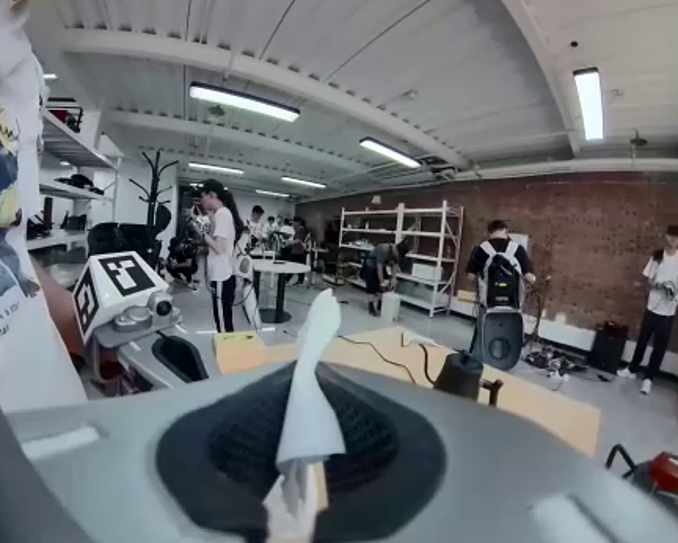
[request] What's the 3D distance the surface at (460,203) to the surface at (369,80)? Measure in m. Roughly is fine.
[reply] About 2.9 m.
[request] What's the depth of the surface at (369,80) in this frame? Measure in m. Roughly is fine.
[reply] About 2.0 m.
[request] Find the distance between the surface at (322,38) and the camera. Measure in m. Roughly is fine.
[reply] About 1.4 m.
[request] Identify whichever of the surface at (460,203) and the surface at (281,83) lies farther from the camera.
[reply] The surface at (460,203).
